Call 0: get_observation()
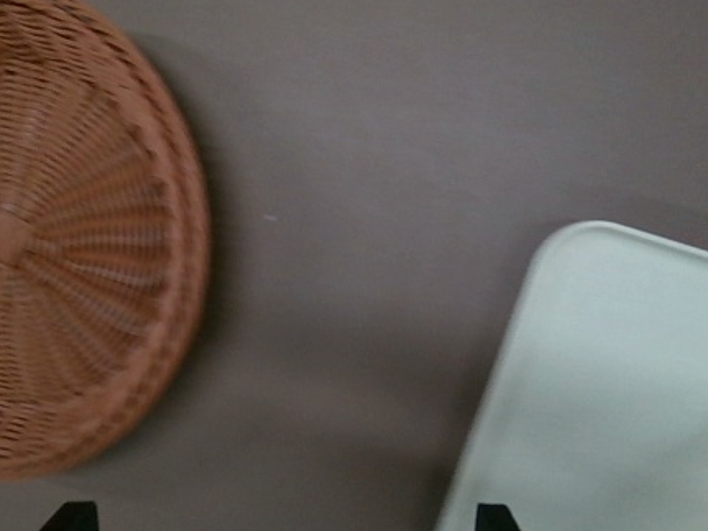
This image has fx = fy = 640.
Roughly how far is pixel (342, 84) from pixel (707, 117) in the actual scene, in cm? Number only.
20.1
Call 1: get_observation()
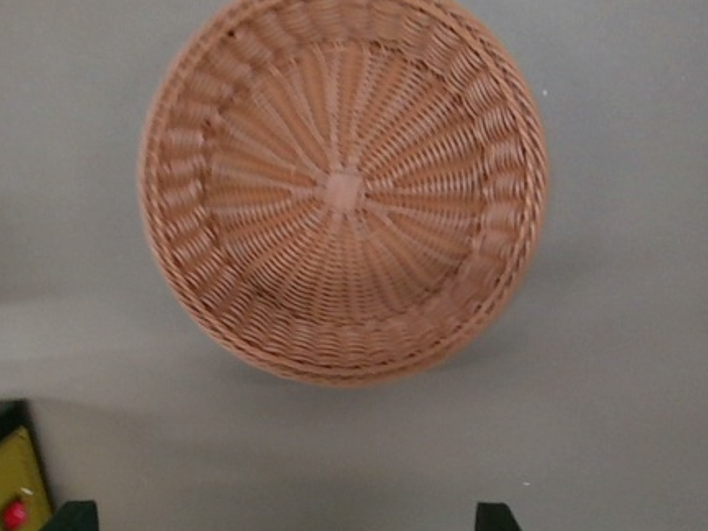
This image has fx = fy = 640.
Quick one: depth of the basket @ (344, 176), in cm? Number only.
50.5
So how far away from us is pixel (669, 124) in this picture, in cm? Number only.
49.0
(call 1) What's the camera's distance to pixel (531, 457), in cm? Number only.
54.9
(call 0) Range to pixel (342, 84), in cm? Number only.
38.1
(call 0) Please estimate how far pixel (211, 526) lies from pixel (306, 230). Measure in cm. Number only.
20.4
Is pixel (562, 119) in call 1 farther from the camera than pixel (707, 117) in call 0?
Yes.
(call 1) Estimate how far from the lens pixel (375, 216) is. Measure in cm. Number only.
50.8
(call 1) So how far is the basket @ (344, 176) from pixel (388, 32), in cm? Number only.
10.9
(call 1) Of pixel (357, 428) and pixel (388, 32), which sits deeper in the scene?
pixel (357, 428)
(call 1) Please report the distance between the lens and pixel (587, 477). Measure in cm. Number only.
54.8
